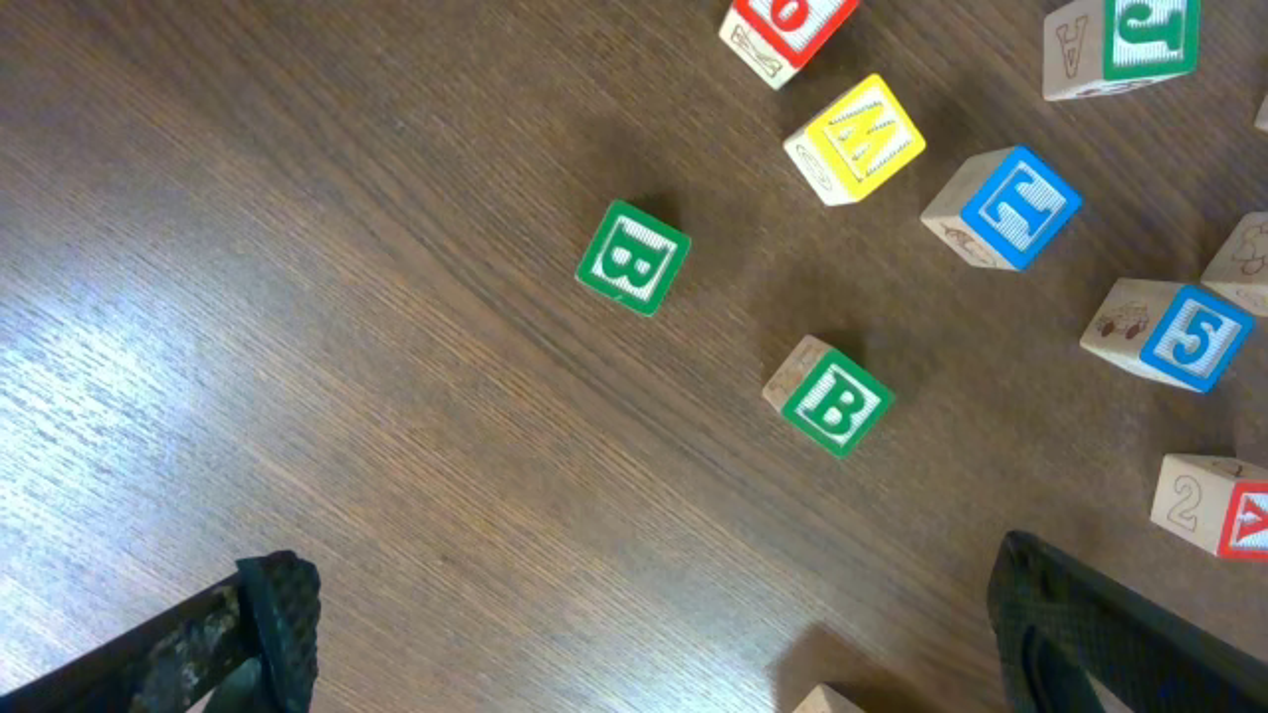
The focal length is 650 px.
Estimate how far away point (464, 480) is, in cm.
26.1
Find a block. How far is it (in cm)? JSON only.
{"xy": [1005, 204], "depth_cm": 21.2}
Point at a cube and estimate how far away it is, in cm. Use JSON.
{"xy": [1169, 333], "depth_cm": 22.0}
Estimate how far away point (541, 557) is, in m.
0.27
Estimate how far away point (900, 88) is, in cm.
23.4
